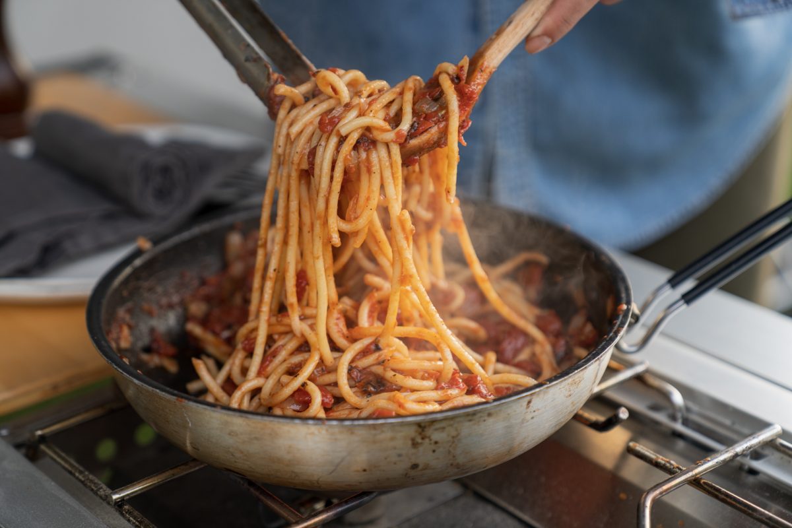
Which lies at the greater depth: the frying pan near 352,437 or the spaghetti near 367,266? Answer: The spaghetti
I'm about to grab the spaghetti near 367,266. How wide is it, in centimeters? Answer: Roughly 19.2 cm
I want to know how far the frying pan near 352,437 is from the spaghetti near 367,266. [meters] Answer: Roughly 0.184 m
